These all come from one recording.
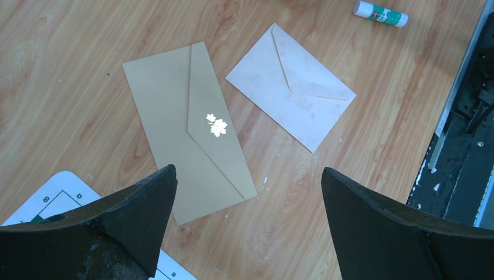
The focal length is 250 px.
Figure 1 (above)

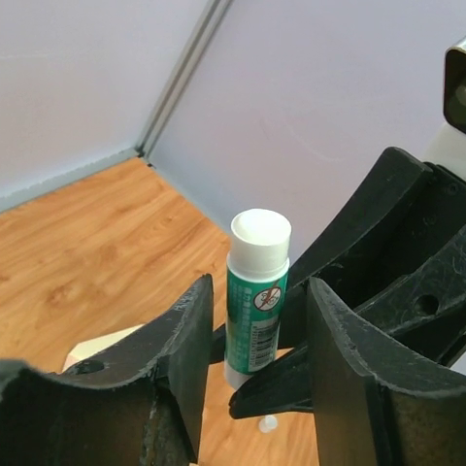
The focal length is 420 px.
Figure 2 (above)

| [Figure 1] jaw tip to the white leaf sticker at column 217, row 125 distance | 19.7cm |
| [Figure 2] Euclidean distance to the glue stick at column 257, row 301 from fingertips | 1.4cm |
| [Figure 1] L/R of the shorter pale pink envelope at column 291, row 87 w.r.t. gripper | Right |
